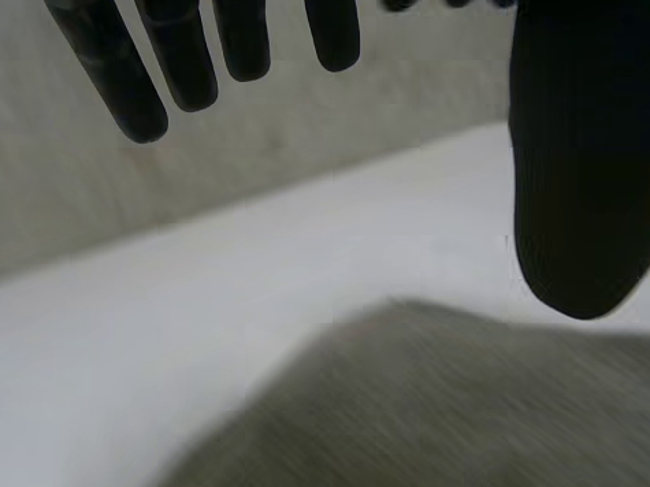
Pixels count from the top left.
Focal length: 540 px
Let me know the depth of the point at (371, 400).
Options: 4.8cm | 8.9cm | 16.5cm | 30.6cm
30.6cm
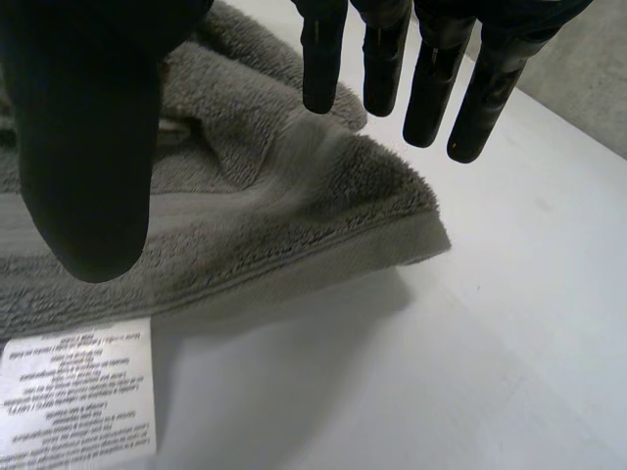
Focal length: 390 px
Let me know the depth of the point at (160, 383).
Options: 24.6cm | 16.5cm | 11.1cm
16.5cm
